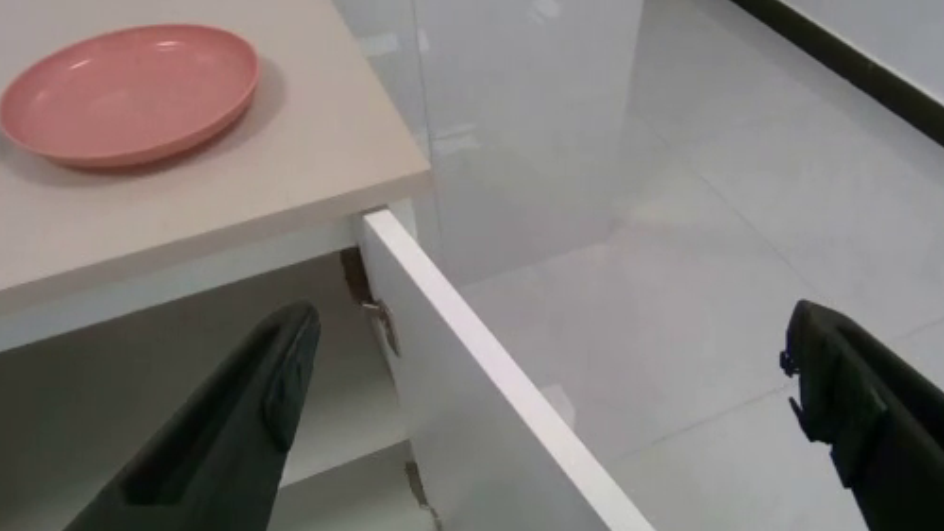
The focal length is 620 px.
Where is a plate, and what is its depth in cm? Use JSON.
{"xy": [125, 93], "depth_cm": 43.6}
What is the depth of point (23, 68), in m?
0.46
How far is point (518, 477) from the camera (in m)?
0.35
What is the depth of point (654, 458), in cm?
105.7
